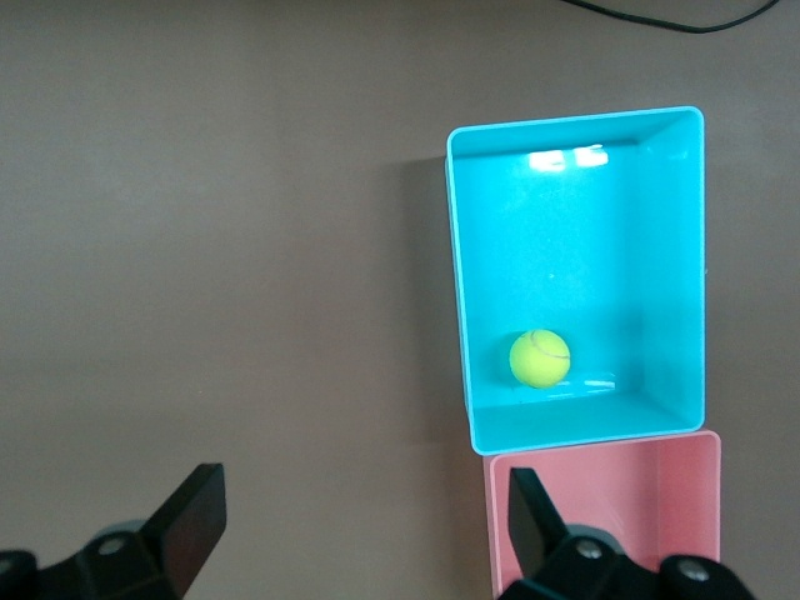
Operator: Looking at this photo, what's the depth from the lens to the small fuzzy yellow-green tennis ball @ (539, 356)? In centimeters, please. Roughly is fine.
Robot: It's about 53 cm away.
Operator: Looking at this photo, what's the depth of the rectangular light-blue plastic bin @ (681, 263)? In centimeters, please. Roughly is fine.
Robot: It's about 50 cm away.
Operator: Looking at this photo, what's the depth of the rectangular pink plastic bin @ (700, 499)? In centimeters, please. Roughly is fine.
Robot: It's about 53 cm away.
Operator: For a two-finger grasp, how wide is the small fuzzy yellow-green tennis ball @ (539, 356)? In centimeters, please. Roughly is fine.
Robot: That'd be about 7 cm.
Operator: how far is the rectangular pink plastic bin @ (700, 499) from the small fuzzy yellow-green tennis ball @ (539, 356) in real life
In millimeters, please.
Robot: About 240 mm apart.
